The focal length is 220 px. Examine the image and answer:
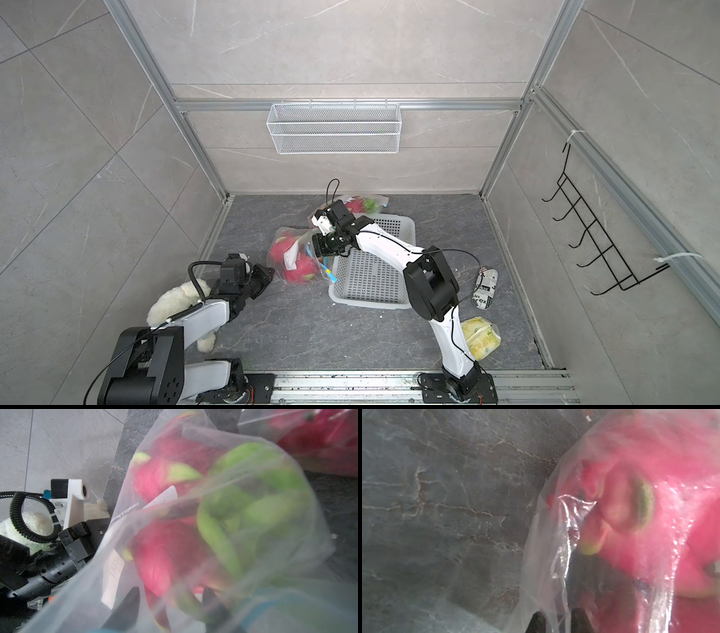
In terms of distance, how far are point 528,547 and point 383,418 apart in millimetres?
95

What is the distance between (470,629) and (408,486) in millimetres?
75

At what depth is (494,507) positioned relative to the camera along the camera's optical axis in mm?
130

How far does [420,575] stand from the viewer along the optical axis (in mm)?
110

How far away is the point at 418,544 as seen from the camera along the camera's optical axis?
0.358ft

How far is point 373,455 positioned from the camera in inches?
3.87

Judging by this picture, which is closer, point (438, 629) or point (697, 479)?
point (697, 479)

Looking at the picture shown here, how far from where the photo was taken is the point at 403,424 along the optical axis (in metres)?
0.104

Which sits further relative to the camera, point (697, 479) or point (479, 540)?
point (479, 540)

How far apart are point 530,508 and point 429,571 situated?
6.5 cm

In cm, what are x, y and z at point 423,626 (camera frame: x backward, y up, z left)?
(-11.2, -4.5, 5.4)

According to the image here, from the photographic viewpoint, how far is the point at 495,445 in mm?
130

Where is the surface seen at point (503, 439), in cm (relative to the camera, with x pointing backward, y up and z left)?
(-13.3, 4.7, 2.3)

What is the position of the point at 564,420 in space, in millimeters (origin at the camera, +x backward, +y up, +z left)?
(-163, 73, -19)

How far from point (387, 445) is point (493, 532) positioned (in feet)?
0.205

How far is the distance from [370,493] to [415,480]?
0.017 metres

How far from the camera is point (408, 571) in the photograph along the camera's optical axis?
107mm

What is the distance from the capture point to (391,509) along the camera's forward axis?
103 millimetres

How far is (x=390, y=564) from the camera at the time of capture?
10.3 centimetres

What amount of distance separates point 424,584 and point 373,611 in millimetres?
19

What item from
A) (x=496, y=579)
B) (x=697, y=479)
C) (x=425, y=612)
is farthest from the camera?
(x=496, y=579)

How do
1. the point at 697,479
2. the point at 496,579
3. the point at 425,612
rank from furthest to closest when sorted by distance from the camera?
1. the point at 496,579
2. the point at 425,612
3. the point at 697,479

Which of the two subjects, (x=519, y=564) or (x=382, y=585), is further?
(x=519, y=564)
